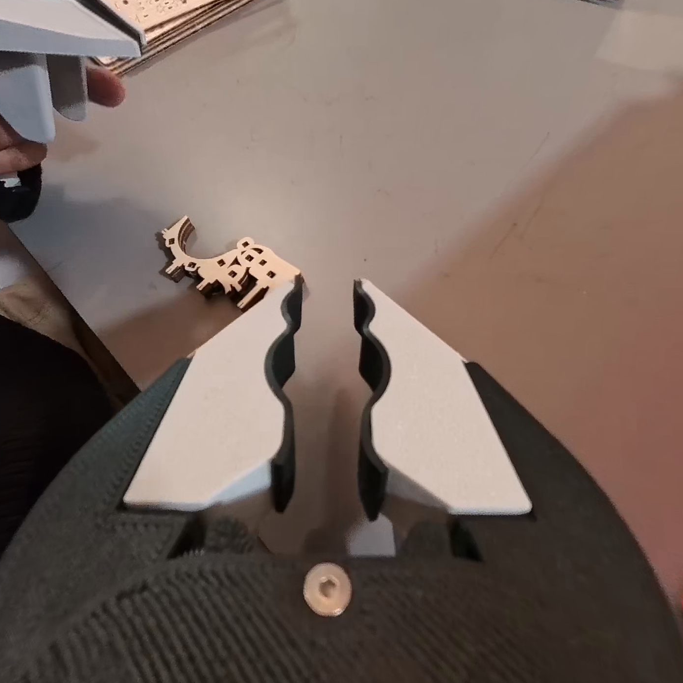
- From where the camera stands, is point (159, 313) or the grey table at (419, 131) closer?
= point (159, 313)
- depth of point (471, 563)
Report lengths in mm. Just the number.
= 55
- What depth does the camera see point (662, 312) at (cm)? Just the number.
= 17.1
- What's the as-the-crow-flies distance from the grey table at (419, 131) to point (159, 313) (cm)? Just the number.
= 18.4
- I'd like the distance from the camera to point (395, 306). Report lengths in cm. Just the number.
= 11.5
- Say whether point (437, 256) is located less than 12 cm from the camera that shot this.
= Nope
